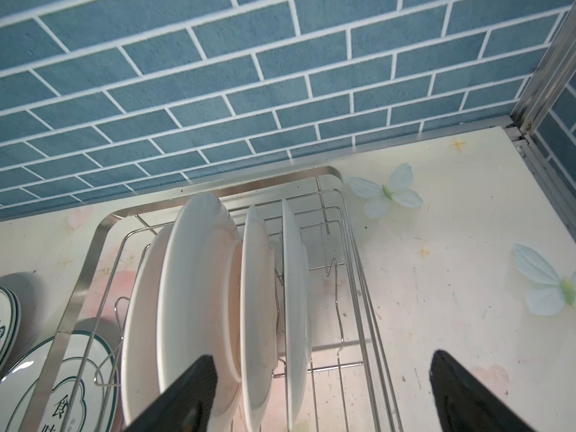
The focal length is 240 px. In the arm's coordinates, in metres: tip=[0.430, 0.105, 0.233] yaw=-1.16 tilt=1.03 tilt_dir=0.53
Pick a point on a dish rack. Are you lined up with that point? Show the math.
Dish rack: pixel (348, 371)
Going straight down, the gripper lands at: (353, 378)
Offset right in the picture ≈ -0.006 m
Offset up in the picture ≈ 0.007 m
Picture right, in the arm's axes = (cos(yaw), sin(yaw)) = (cos(-1.16), sin(-1.16)) = (0.399, -0.917)
Picture up, in the arm's axes = (-sin(yaw), cos(yaw)) = (0.917, 0.399)
Move = offset right × picture right + offset up × picture up = -0.006 × (0.399, -0.917) + 0.007 × (0.917, 0.399) = (0.004, 0.008) m
Goal = tip + move = (0.430, 0.105) + (0.004, 0.008) = (0.434, 0.113) m
Length of the move = √(0.004² + 0.008²) = 0.009 m
Lined up (within 0.02 m)? 0.009 < 0.02, so yes
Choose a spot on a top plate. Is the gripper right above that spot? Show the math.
Top plate: pixel (197, 323)
Going straight down, the gripper lands at: (353, 378)
Offset right in the picture ≈ -0.083 m
Offset up in the picture ≈ 0.025 m
Picture right, in the arm's axes = (cos(yaw), sin(yaw)) = (cos(-1.16), sin(-1.16)) = (0.399, -0.917)
Picture up, in the arm's axes = (-sin(yaw), cos(yaw)) = (0.917, 0.399)
Move = offset right × picture right + offset up × picture up = -0.083 × (0.399, -0.917) + 0.025 × (0.917, 0.399) = (-0.010, 0.086) m
Goal = tip + move = (0.430, 0.105) + (-0.010, 0.086) = (0.420, 0.191) m
Length of the move = √((-0.010)² + 0.086²) = 0.087 m
Lined up (within 0.02 m)? 0.087 ≥ 0.02, so no
